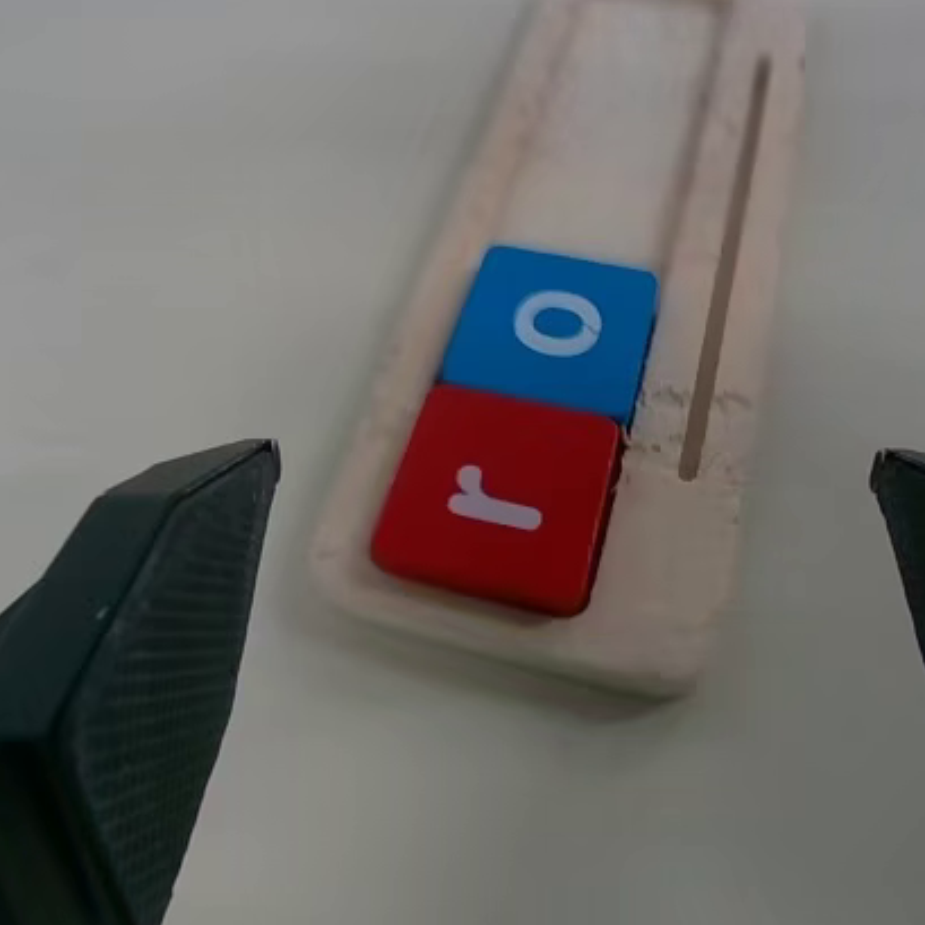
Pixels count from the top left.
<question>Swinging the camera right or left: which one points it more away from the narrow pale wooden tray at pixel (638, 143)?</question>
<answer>left</answer>
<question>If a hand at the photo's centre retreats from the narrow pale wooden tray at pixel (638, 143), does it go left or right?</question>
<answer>left</answer>
